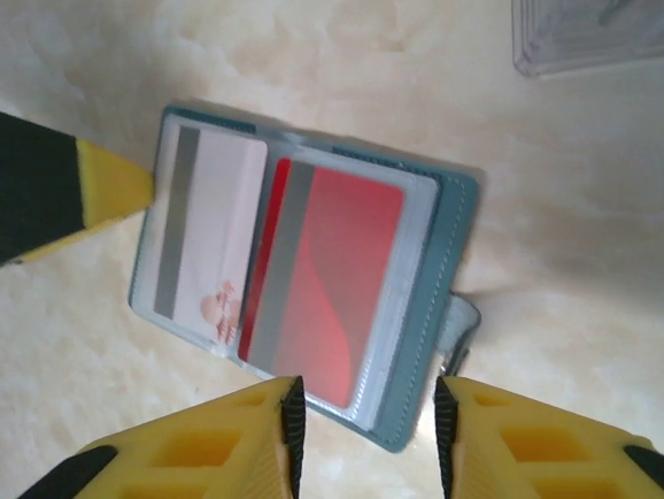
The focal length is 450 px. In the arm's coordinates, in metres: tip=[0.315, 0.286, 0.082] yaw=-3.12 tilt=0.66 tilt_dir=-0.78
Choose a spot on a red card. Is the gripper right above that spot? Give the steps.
Red card: at (333, 281)
Going straight down, the gripper lands at: (466, 331)
Offset right in the picture ≈ -0.049 m
Offset up in the picture ≈ 0.016 m
Picture right, in the arm's axes = (cos(yaw), sin(yaw)) = (cos(-3.12), sin(-3.12)) = (-1.000, -0.022)
Picture up, in the arm's axes = (-sin(yaw), cos(yaw)) = (0.022, -1.000)
Move = offset right × picture right + offset up × picture up = -0.049 × (-1.000, -0.022) + 0.016 × (0.022, -1.000) = (0.049, -0.015) m
Goal = tip + move = (0.315, 0.286) + (0.049, -0.015) = (0.364, 0.271) m
Distance to move = √(0.049² + (-0.015)²) = 0.051 m
Lined up (within 0.02 m)? 0.051 ≥ 0.02, so no
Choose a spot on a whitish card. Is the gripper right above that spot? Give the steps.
Whitish card: at (213, 223)
Going straight down, the gripper lands at: (466, 331)
Offset right in the picture ≈ -0.107 m
Offset up in the picture ≈ 0.037 m
Picture right, in the arm's axes = (cos(yaw), sin(yaw)) = (cos(-3.12), sin(-3.12)) = (-1.000, -0.022)
Picture up, in the arm's axes = (-sin(yaw), cos(yaw)) = (0.022, -1.000)
Move = offset right × picture right + offset up × picture up = -0.107 × (-1.000, -0.022) + 0.037 × (0.022, -1.000) = (0.108, -0.035) m
Goal = tip + move = (0.315, 0.286) + (0.108, -0.035) = (0.423, 0.251) m
Distance to move = √(0.108² + (-0.035)²) = 0.114 m
Lined up (within 0.02 m)? 0.114 ≥ 0.02, so no
